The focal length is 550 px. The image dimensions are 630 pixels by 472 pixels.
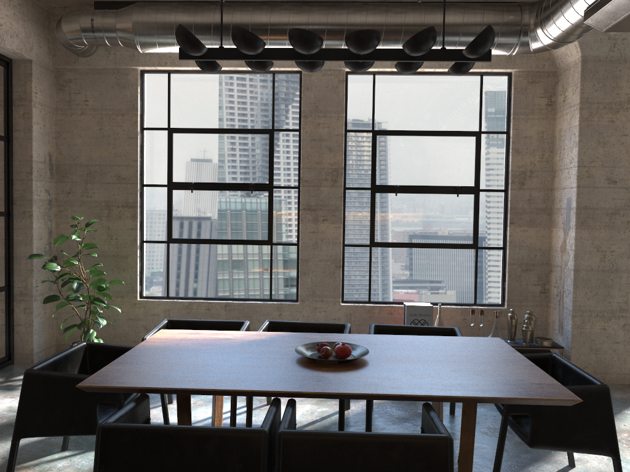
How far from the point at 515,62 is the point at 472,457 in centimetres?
434

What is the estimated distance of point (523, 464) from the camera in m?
3.54

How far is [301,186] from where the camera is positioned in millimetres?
5915

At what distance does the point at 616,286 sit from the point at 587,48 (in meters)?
2.28

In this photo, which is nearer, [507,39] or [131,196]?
[507,39]

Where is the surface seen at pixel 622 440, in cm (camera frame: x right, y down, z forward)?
(223, 148, 395)

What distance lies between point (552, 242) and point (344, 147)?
244 centimetres

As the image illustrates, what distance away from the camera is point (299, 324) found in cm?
437

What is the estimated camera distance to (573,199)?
5.32 meters

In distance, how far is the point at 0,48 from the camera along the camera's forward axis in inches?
203

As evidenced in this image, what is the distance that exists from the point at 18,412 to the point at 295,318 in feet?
10.9

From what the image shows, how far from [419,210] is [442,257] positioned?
1.89ft

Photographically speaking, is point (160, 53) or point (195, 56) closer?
point (195, 56)

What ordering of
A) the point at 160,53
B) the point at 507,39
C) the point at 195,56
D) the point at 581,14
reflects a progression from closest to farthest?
the point at 195,56
the point at 581,14
the point at 507,39
the point at 160,53

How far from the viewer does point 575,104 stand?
5300 mm

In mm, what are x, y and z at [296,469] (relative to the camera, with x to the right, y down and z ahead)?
(-71, 920, 2144)

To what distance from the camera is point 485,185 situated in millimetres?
5913

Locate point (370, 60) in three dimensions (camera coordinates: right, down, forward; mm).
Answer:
(322, -1017, 3159)

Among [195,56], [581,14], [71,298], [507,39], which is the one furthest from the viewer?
[71,298]

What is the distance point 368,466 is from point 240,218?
4.17m

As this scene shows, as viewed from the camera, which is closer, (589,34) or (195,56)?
(195,56)

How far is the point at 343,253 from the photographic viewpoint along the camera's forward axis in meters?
5.97

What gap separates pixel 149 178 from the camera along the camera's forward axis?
605cm
